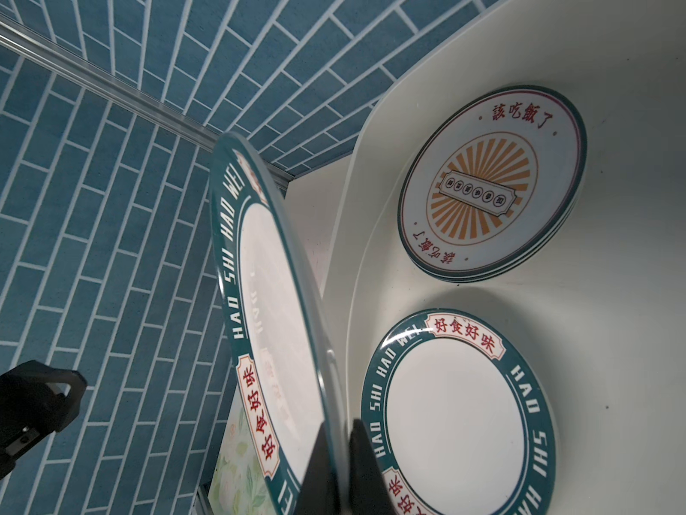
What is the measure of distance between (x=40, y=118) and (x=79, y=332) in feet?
1.193

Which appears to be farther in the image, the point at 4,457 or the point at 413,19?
the point at 413,19

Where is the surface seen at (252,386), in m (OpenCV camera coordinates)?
(-0.060, 0.081, 0.189)

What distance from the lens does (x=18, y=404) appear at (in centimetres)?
22.8

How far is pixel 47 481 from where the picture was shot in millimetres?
502

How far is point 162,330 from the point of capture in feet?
2.026

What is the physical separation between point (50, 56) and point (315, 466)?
2.455 ft

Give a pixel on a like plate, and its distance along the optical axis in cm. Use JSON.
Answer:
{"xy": [455, 401], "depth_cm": 25.4}

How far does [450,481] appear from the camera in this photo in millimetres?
238

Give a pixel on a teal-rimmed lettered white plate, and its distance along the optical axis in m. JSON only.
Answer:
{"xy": [272, 313], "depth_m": 0.165}

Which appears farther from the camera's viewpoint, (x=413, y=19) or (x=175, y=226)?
(x=175, y=226)

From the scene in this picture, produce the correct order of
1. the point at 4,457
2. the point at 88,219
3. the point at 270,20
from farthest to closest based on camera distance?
the point at 88,219 > the point at 270,20 > the point at 4,457

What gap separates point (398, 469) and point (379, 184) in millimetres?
293

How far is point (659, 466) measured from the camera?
0.552 ft

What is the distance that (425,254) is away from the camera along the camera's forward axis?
0.314 meters

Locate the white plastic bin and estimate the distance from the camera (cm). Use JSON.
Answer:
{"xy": [633, 89], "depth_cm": 23.4}

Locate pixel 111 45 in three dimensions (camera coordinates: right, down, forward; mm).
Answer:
(-374, -318, 474)

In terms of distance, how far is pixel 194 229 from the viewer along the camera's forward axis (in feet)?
2.160

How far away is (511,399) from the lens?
0.219 m

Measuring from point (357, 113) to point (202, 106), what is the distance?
318mm
